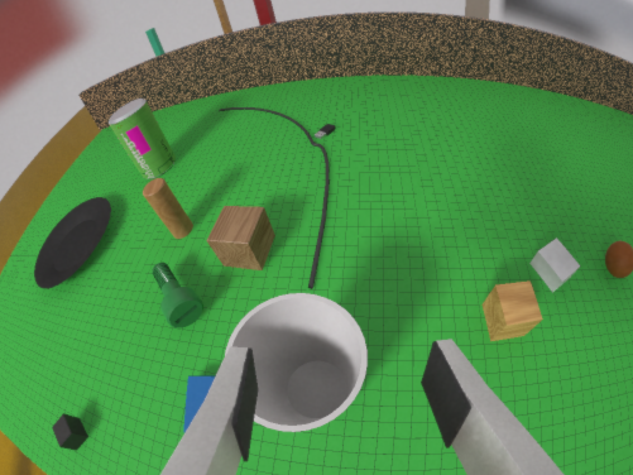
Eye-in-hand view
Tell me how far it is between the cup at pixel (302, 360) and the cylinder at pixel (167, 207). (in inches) 8.5
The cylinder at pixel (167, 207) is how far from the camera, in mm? 302
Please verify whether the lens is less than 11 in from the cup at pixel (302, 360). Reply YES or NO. YES
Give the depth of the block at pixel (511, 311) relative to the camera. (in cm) 19.3
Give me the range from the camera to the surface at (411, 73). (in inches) 21.3
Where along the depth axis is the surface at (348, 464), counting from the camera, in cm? 17.4
